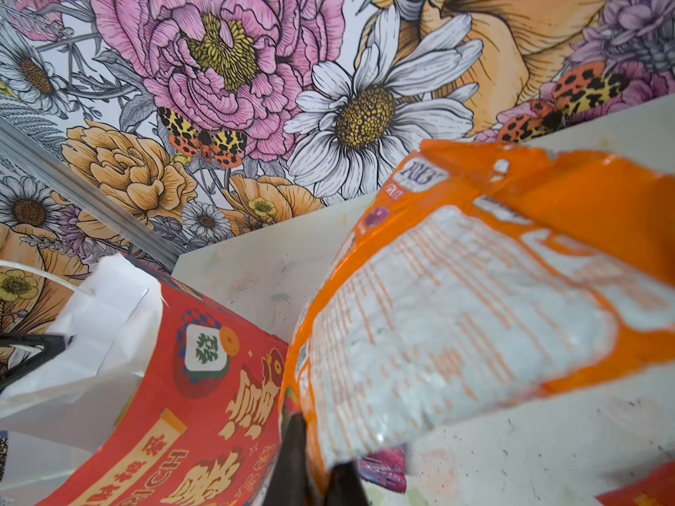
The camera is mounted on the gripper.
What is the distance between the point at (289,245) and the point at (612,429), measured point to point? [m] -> Roughly 0.499m in a straight line.
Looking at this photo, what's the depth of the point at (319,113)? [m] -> Depth: 0.470m.
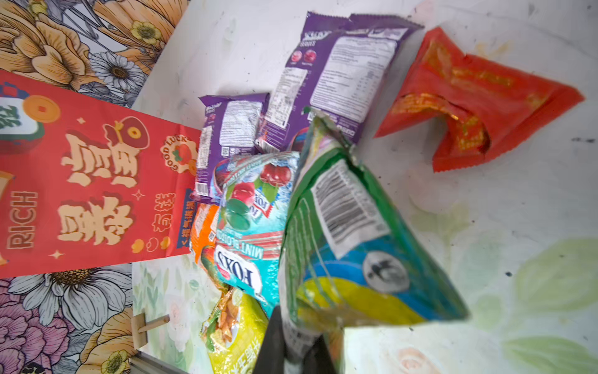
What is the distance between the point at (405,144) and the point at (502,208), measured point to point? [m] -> Roughly 0.078m in a straight line.
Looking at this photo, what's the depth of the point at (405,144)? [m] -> Depth: 0.181m.
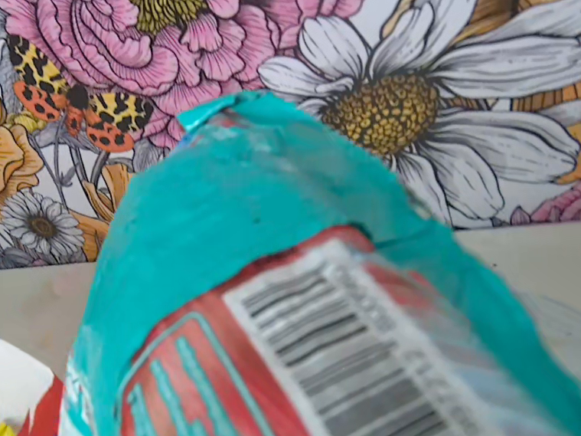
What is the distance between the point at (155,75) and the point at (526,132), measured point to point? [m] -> Roughly 0.323m in a straight line.
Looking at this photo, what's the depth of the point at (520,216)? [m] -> Depth: 0.571m.
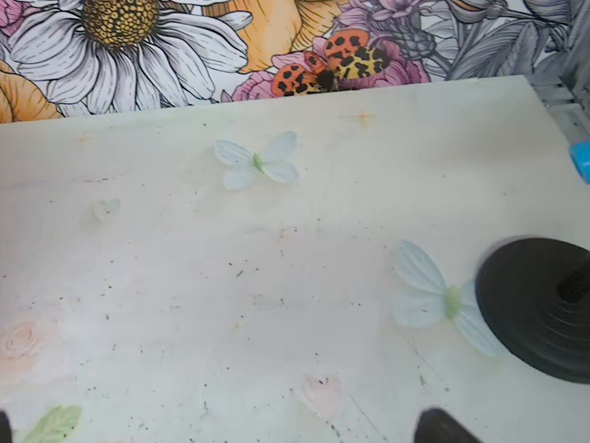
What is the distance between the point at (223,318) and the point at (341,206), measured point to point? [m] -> Roughly 0.168m in a straight line.
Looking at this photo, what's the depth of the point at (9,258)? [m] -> Depth: 0.407m.
